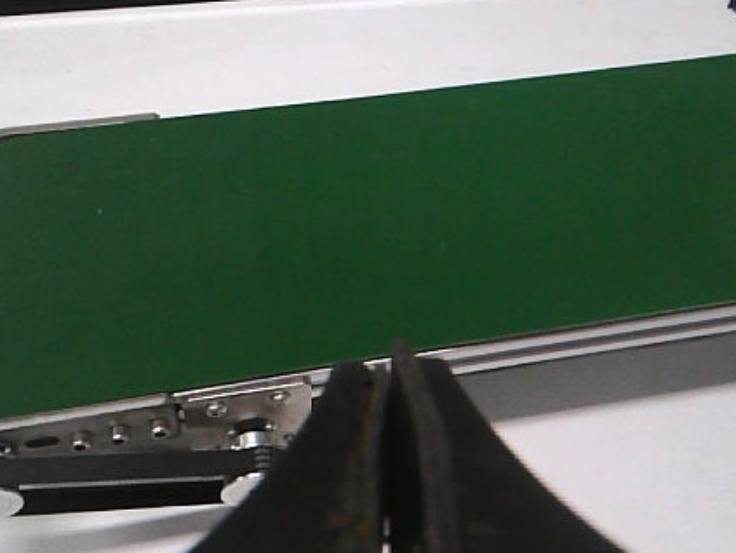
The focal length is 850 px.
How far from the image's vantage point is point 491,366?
0.353m

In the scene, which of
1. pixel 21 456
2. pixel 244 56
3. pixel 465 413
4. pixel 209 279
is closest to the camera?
pixel 465 413

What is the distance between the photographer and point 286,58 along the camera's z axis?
545 mm

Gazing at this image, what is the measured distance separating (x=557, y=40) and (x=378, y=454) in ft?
1.664

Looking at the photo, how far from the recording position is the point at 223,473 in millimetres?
331

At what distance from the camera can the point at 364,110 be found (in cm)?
41.8

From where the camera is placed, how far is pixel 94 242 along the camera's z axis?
367 mm

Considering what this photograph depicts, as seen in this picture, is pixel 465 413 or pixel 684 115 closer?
pixel 465 413

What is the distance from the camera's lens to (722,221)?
380 millimetres

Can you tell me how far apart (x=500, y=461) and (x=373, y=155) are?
12.60 inches

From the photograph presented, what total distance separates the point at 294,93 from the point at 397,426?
17.13 inches

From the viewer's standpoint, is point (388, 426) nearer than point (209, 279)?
Yes

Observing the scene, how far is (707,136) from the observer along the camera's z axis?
1.349ft

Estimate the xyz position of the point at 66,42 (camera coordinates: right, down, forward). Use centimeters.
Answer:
(-19.4, -15.1, 54.7)

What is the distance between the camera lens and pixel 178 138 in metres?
0.404

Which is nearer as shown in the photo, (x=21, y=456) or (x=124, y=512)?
(x=21, y=456)

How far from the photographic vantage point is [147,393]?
0.326 metres

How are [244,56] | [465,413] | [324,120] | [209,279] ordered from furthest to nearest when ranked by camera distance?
1. [244,56]
2. [324,120]
3. [209,279]
4. [465,413]

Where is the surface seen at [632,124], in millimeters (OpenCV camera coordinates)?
(130, -75, 415)

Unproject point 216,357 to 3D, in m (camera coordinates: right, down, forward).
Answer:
(-0.059, 0.031, 0.335)

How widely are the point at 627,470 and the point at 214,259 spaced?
204mm

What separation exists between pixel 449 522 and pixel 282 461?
0.021 m

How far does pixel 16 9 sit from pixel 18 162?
228 mm
